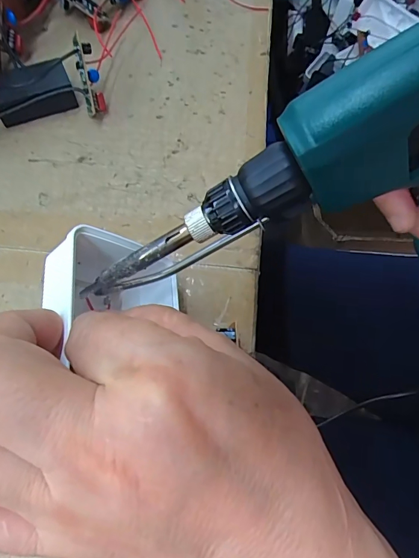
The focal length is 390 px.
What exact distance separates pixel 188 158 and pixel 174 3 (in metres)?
0.160

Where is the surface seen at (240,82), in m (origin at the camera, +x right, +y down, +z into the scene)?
(0.021, -0.134, 0.266)

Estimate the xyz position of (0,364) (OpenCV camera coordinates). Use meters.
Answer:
(-0.050, 0.021, 0.094)

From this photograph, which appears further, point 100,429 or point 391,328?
point 391,328

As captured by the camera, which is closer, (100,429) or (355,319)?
(100,429)

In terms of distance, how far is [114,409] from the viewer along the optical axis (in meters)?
0.092

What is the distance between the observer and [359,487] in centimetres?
31.3

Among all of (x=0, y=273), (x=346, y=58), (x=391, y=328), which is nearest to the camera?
(x=0, y=273)

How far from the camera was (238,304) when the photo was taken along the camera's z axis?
0.645ft

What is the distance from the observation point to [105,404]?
3.69 inches

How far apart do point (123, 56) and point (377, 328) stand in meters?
0.313

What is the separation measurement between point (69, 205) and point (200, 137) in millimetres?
90

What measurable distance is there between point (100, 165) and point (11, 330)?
0.152 metres

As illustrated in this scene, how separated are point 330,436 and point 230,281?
8.73 inches

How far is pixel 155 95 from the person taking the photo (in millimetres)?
261

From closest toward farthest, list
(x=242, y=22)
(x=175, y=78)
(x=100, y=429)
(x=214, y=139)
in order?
(x=100, y=429) < (x=214, y=139) < (x=175, y=78) < (x=242, y=22)

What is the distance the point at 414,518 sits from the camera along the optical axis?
28.6cm

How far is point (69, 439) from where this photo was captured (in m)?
0.091

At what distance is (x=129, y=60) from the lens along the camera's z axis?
275mm

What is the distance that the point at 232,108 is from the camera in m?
0.254

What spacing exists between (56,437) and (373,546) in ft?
0.326

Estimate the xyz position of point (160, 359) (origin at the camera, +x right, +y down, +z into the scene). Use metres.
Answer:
(-0.013, 0.020, 0.099)
